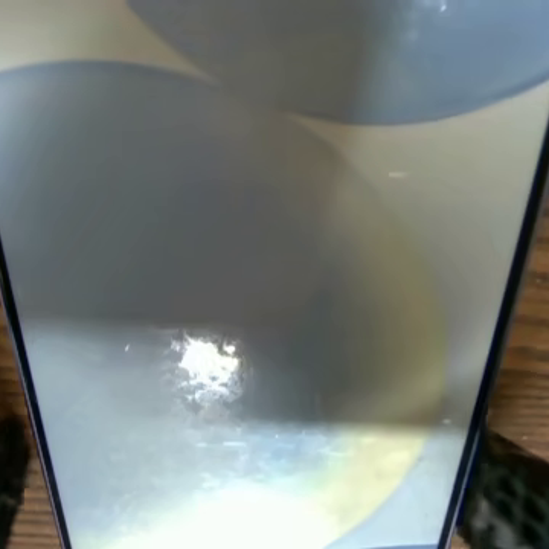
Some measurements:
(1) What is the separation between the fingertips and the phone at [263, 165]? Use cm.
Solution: Approx. 5.6 cm
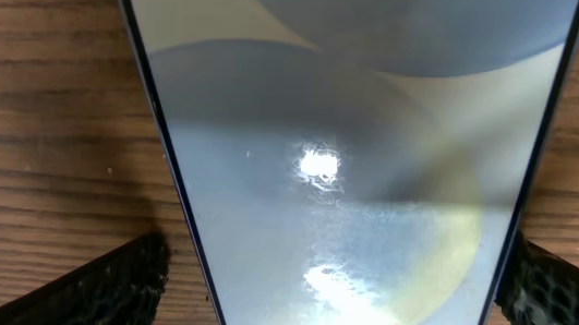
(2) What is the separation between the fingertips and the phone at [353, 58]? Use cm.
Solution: Approx. 5.7 cm
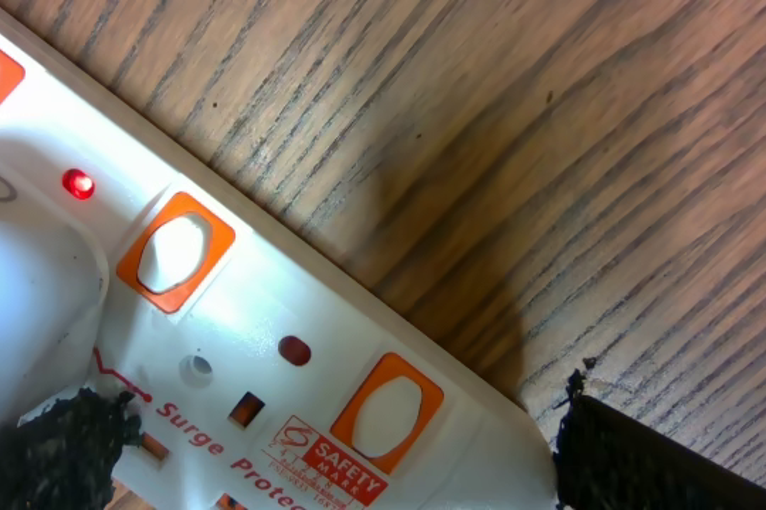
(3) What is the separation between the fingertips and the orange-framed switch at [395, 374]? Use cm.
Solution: Approx. 1.5 cm
